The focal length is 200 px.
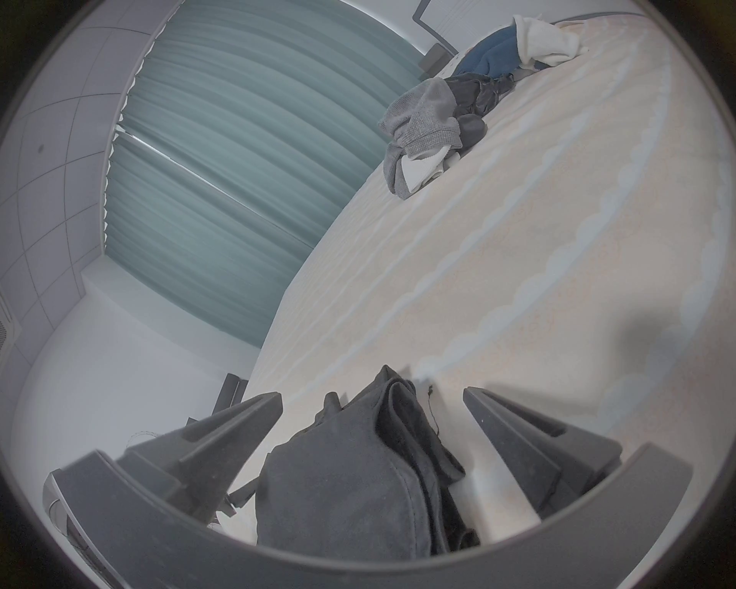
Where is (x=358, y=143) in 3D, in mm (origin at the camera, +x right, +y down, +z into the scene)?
(-62, -1054, 1179)

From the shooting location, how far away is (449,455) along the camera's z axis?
87mm

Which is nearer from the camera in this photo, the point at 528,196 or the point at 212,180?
the point at 528,196

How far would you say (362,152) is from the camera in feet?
4.00

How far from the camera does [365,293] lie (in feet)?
0.92

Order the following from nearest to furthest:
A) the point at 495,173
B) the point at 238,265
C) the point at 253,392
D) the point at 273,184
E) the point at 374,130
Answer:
the point at 495,173
the point at 253,392
the point at 374,130
the point at 273,184
the point at 238,265

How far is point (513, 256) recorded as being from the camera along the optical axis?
11.8 cm

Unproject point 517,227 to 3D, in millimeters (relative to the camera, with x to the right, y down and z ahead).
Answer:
(113, -50, 123)

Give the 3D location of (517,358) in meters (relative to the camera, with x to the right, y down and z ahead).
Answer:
(0.080, 0.034, 0.088)

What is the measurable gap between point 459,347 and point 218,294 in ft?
7.71

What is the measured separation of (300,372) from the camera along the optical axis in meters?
0.34

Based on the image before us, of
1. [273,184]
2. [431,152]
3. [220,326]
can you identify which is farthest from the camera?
[220,326]

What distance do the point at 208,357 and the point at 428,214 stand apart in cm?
259.7

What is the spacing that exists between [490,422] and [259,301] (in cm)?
219.4

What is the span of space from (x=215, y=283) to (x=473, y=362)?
2.29 m

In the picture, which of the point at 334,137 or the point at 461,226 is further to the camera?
the point at 334,137

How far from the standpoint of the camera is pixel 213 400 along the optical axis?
1806mm

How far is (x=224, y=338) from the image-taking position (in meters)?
2.10

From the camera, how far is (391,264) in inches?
10.10

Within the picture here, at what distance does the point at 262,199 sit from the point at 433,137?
5.008 ft

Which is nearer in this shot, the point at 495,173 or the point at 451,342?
the point at 451,342

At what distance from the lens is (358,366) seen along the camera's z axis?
0.669 feet

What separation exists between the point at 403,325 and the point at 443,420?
0.09 m
